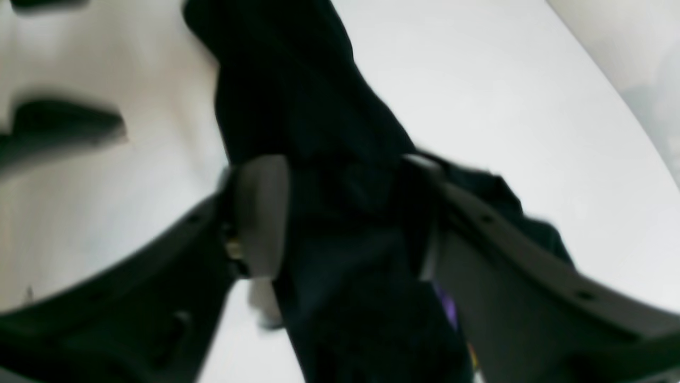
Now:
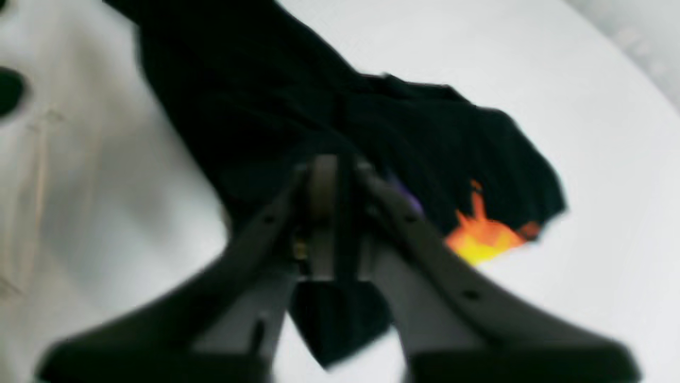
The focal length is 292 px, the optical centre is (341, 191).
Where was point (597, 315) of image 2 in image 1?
out of view
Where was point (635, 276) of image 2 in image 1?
out of view
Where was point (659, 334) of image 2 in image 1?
out of view
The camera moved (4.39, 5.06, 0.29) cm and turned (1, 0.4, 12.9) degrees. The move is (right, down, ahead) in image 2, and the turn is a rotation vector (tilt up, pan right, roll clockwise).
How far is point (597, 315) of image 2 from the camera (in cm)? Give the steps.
In image 1: out of view, so can't triangulate
Depth by eye ≈ 25.9 cm
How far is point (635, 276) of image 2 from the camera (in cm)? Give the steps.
In image 1: out of view, so can't triangulate
Depth by eye ≈ 27.5 cm
